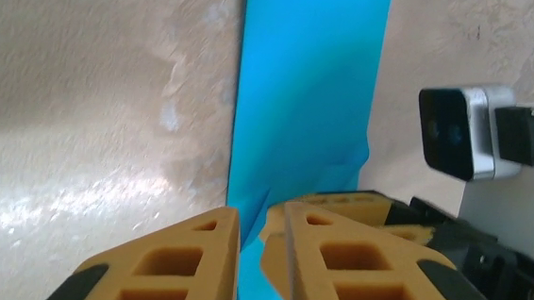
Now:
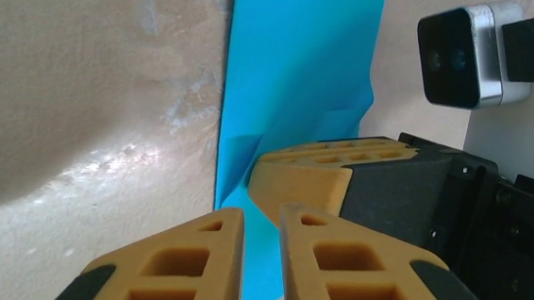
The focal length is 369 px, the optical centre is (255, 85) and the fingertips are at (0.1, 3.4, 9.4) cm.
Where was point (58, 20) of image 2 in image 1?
[107, 129]
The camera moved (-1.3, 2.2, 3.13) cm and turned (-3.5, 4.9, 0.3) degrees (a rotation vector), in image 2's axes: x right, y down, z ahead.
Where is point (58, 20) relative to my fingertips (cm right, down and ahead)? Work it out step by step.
Same point in image 1: (107, 129)
Lens distortion: small
With the camera's turn undone = (107, 129) rotated by (3.5, -4.9, -0.3) degrees = (70, 108)
Disparity in y = 108 - 20 = 88 px
Pixels from centre = 108 - 85 = 23 px
Depth = (focal length * move down - pixels from centre * move ahead) / disparity = (369 * 2.2 - 23 * 3.13) / 88 = (811.8 - 71.99) / 88 = 739.81 / 88 = 8.4 cm
Right of the camera = (x - centre x) * depth / focal length = (58 - 255) * 8.4 / 369 = -4.5 cm
Down from the camera = (y - centre y) * depth / focal length = (20 - 85) * 8.4 / 369 = -1.5 cm
From the fingertips = (right, down, depth) - fingertips = (-4.5, -1.5, 8.4) - (0.1, 3.4, 9.4) = (-4.6, -4.9, -1.0) cm
Between the fingers? no
